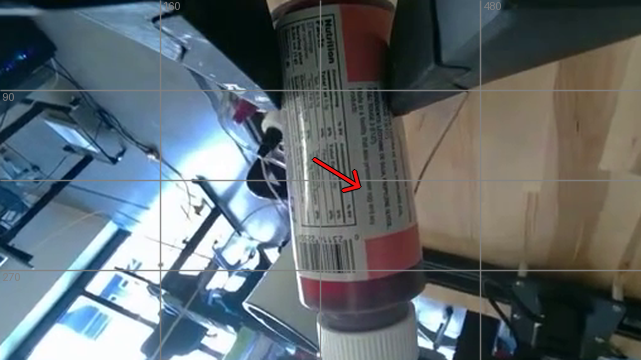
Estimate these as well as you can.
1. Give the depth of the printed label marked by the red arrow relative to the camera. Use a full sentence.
Measured from the camera, the printed label marked by the red arrow is 9.7 cm away.
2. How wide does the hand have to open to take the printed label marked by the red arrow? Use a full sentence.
The printed label marked by the red arrow measures 2.9 cm across.
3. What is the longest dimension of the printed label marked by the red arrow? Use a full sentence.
The object referred to as the printed label marked by the red arrow is roughly 6.4 cm long.
